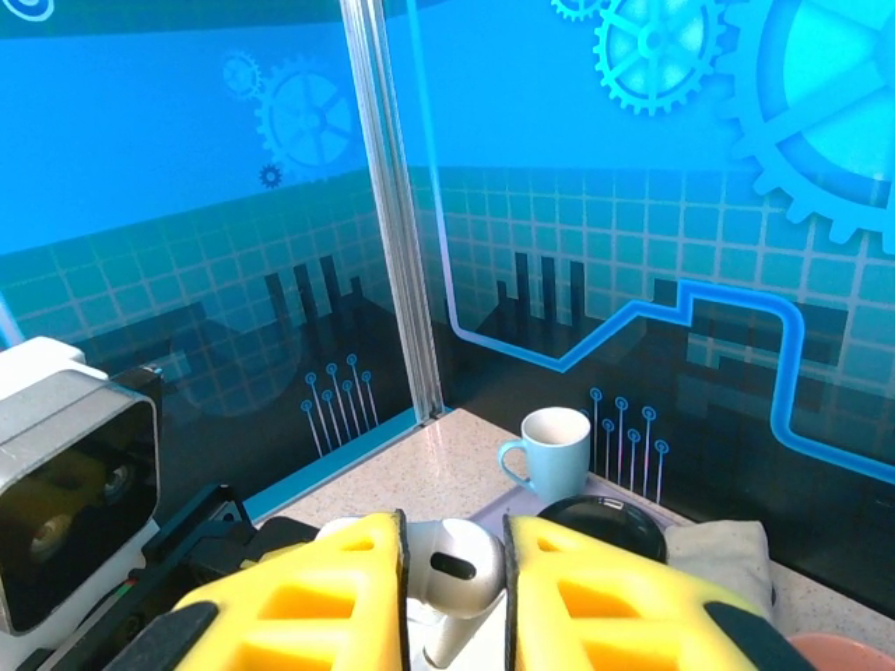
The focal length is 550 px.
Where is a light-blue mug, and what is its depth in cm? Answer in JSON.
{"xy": [554, 443], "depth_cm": 69.5}
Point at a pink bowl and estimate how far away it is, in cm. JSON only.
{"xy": [828, 650], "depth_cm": 42.0}
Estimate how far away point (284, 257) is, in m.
0.757
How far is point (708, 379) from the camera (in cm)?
57.1
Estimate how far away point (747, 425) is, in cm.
55.5
